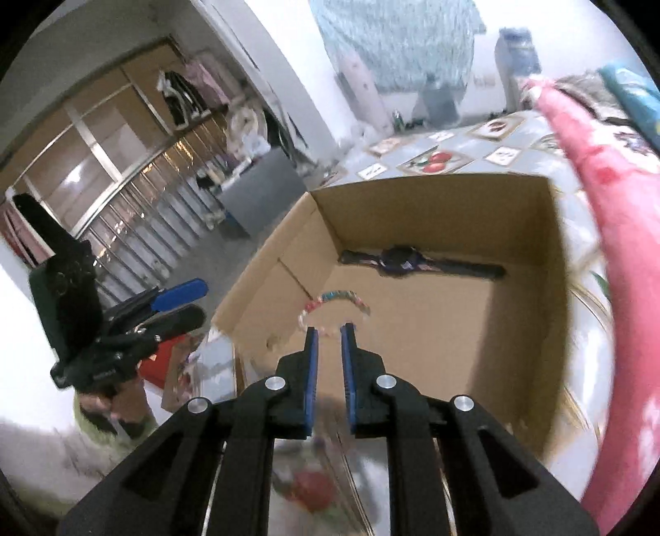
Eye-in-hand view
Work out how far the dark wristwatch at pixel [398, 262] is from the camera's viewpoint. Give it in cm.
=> 31.4 cm
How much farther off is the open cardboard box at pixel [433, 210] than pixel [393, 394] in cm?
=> 18.7 cm
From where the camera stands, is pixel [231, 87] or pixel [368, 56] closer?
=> Pixel [368, 56]
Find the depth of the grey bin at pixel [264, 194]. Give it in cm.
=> 165.1 cm
